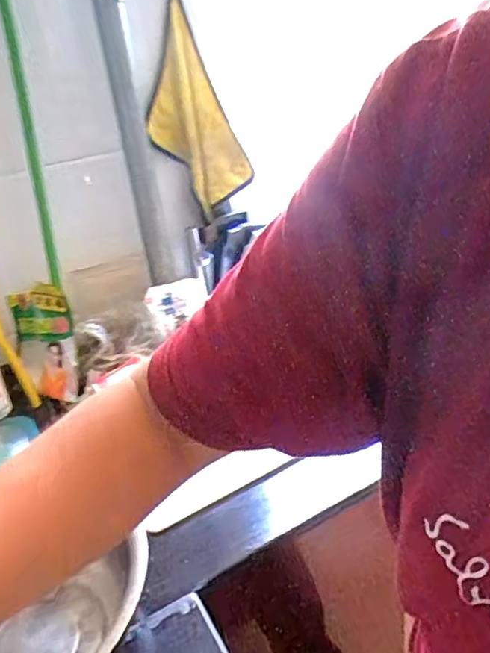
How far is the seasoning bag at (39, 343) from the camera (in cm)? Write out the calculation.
Edges: (41, 282), (65, 404)
Real size ~ 22.3 cm
Size in the image = sqrt((65 - 41)**2 + (404 - 282)**2) = 124 px
Focal length ~ 540 px
Distance = focal length * real size / size in the image = 540 * 22.3 / 124 = 97.1 cm
